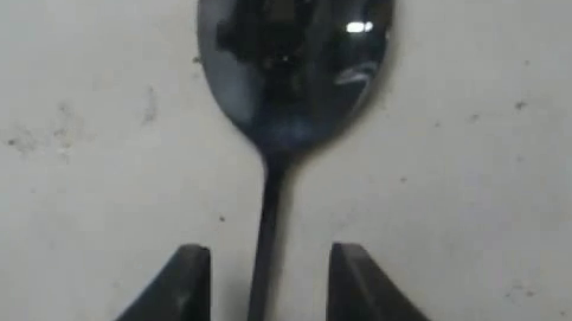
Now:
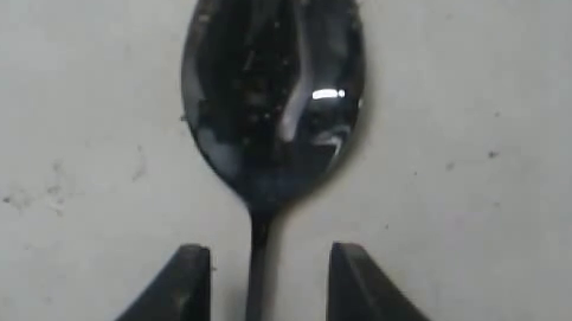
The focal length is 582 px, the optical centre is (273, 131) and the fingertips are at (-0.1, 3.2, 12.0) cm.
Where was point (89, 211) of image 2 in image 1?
[97, 157]
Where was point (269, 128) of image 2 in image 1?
[287, 71]
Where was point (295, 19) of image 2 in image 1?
out of view
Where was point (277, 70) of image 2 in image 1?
[299, 8]
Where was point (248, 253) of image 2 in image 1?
[259, 212]
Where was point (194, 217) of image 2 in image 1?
[206, 171]
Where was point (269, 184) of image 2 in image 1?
[285, 131]
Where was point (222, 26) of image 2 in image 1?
out of view
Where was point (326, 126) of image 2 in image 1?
[351, 62]
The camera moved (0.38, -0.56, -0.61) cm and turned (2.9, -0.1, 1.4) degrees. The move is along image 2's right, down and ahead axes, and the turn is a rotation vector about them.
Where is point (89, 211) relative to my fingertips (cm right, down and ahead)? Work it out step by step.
Same point in image 1: (97, 157)
Lens distortion: small
Without the rotation = (97, 157) rotated by (-2.9, 0.1, -1.4) degrees = (99, 191)
Shift in y = 191 − 211 = -20 px
Pixels from centre = 191 − 131 = 60 px
Depth = (focal length × move down − pixels from centre × move ahead) / shift = (582 × (-0.56) − 60 × (-0.61)) / (-20) = (-325.92 − (-36.6)) / (-20) = -289.32 / (-20) = 14.5 cm
Right of the camera = (x − centre x) × depth / focal length = (89 − 273) × 14.5 / 582 = -4.6 cm
Down from the camera = (y − centre y) × depth / focal length = (211 − 131) × 14.5 / 582 = 2.0 cm
From the fingertips = (right, down, depth) − fingertips = (-4.6, 2.0, 14.5) − (-0.1, 3.2, 12.0) = (-4.5, -1.2, 2.5) cm
Would the fingertips close on that exact spot? no
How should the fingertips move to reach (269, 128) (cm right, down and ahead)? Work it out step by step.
Same point in image 1: (287, 71)
Lens distortion: small
Without the rotation = (287, 71) rotated by (-2.9, 0.1, -1.4) degrees = (287, 100)
Shift in y = 100 − 128 = -28 px
Pixels from centre = 100 − 131 = -31 px
Depth = (focal length × move down − pixels from centre × move ahead) / shift = (582 × (-0.56) − (-31) × (-0.61)) / (-28) = (-325.92 − 18.91) / (-28) = -344.83 / (-28) = 12.3 cm
Right of the camera = (x − centre x) × depth / focal length = (269 − 273) × 12.3 / 582 = -0.1 cm
Down from the camera = (y − centre y) × depth / focal length = (128 − 131) × 12.3 / 582 = -0.1 cm
From the fingertips = (right, down, depth) − fingertips = (-0.1, -0.1, 12.3) − (-0.1, 3.2, 12.0) = (0.0, -3.3, 0.3) cm
Would the fingertips close on that exact spot? no
